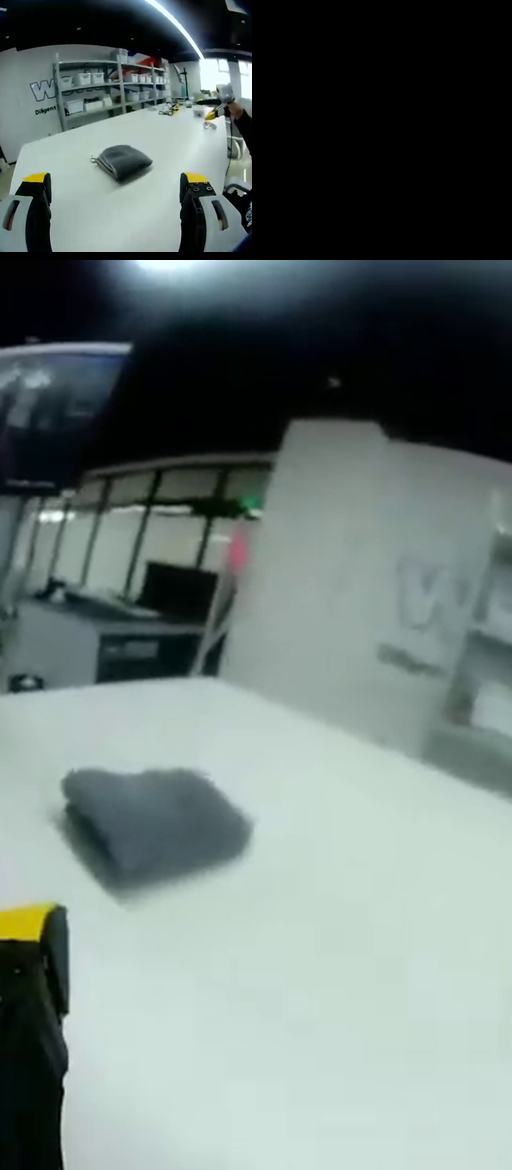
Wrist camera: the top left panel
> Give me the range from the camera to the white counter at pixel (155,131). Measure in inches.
31.5in.
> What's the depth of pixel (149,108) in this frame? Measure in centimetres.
156.8cm.
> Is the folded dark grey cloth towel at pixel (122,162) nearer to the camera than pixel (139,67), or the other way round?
The folded dark grey cloth towel at pixel (122,162).
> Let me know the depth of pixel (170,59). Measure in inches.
193.1in.
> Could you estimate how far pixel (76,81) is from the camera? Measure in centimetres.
200.9cm.
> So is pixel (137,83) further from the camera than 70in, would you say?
Yes.
